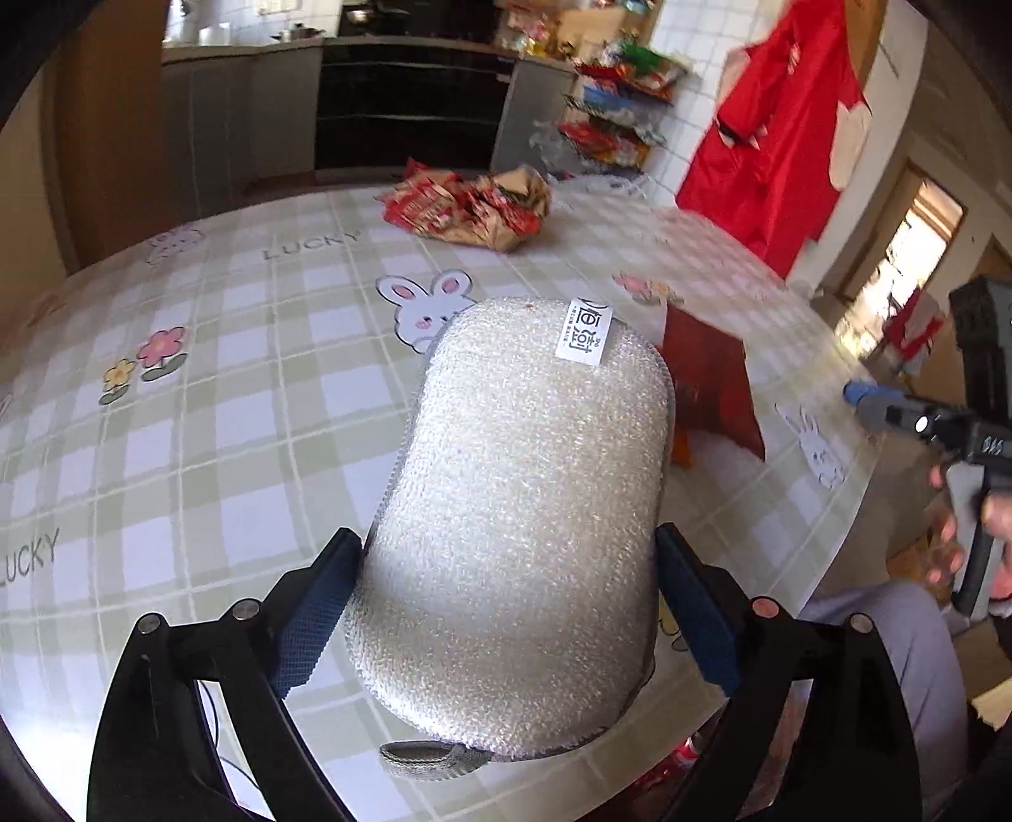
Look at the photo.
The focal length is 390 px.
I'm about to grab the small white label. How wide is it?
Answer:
0.015 m
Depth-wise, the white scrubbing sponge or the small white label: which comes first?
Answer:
the white scrubbing sponge
